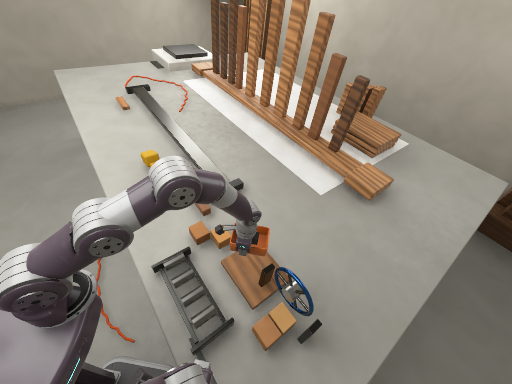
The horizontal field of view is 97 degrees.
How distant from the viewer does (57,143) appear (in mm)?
2779

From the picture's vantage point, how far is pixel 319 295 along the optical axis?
1033mm

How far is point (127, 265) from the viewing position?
1820 mm

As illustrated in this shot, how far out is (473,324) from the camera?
1.782 meters

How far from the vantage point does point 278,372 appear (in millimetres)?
822

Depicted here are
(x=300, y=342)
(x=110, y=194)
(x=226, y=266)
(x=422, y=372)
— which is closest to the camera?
(x=300, y=342)

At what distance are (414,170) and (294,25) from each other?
1.428 metres

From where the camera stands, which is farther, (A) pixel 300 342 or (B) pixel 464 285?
(B) pixel 464 285

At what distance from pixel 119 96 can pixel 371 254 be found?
2482 mm

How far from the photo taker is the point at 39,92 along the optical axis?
10.963ft

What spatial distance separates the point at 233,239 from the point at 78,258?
53.1cm

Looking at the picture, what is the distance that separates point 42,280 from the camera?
0.403m

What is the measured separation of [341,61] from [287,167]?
0.747m

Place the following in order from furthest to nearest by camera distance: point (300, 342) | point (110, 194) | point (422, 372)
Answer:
point (422, 372)
point (110, 194)
point (300, 342)

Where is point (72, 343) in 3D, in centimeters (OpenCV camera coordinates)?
(-37.4, 30.9, 46.0)

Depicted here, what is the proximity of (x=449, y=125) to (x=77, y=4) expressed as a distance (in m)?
4.932

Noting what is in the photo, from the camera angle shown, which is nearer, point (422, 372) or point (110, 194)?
point (110, 194)

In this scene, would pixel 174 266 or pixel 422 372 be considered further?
pixel 422 372

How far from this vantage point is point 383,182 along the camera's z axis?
1.502 metres

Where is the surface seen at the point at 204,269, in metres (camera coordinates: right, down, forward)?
(-0.242, 0.364, 1.062)

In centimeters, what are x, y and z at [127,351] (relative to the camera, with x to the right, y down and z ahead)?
(-81.7, 101.5, 143.7)

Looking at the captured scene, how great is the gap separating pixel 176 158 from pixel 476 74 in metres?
3.131

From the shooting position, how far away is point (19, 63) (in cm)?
304.6
